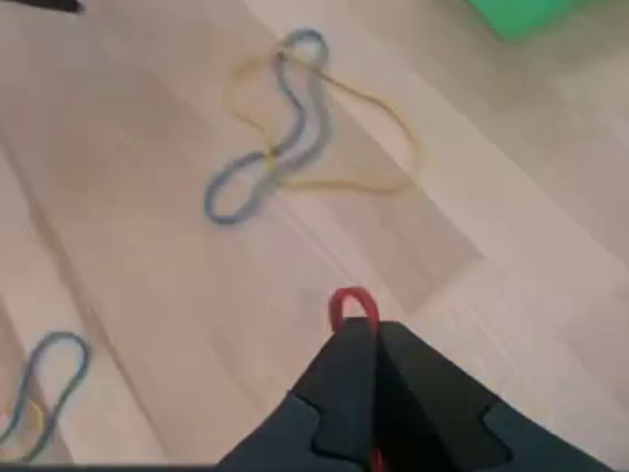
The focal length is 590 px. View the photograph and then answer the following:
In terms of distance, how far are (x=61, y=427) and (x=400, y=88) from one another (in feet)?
0.89

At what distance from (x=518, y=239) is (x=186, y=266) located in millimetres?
182

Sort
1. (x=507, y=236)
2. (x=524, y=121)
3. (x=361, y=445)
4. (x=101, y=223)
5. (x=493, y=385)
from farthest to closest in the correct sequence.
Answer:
(x=101, y=223), (x=524, y=121), (x=507, y=236), (x=493, y=385), (x=361, y=445)

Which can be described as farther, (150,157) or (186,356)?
(150,157)

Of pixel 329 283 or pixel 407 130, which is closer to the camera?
pixel 329 283

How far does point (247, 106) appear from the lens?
1.222ft

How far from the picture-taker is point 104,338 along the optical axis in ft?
1.10

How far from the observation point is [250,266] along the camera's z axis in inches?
12.95

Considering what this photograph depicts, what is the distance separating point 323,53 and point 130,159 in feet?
0.46

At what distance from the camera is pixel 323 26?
15.02 inches

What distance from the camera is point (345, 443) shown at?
0.204 feet

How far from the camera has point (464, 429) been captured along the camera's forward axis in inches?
2.60

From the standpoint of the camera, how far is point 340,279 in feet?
1.03

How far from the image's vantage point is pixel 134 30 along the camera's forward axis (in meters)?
0.42

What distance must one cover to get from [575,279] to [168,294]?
0.707 feet

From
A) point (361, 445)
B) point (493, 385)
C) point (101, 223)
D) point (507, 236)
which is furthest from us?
point (101, 223)

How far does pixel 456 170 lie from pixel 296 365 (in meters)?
0.14

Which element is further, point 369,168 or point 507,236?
point 369,168

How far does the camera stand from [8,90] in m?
0.43

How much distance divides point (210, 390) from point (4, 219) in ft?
0.63

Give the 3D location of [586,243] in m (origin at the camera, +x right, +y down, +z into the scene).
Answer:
(0.134, 0.004, 0.288)

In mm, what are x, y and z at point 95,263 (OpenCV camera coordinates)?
(-131, 17, 356)

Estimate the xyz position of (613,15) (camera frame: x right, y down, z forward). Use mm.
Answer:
(170, -126, 332)
